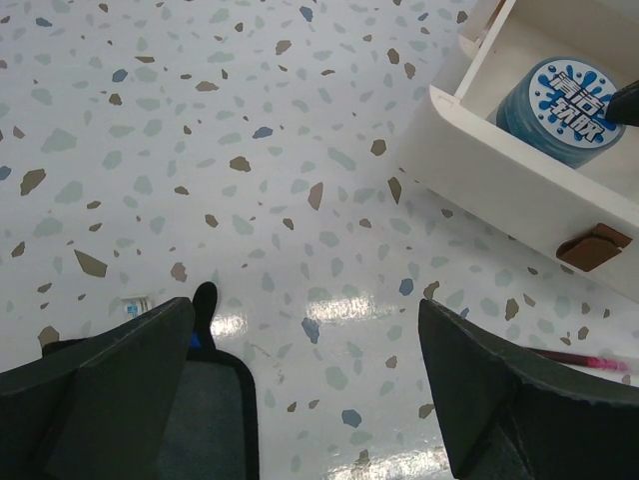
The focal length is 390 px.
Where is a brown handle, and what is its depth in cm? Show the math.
Position in the image: (589, 250)
Edge pixels: (567, 262), (619, 232)
Apparent size = √((619 − 567)² + (262 − 232)²) = 60 px
Real size ≈ 3.5 cm
Depth = focal length × real size / apparent size = 390 × 3.5 / 60 = 22.8 cm
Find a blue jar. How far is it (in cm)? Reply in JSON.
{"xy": [555, 109], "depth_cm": 21.9}
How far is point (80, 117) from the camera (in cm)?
34.4
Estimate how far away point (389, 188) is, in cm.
36.0
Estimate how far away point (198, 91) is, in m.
0.366
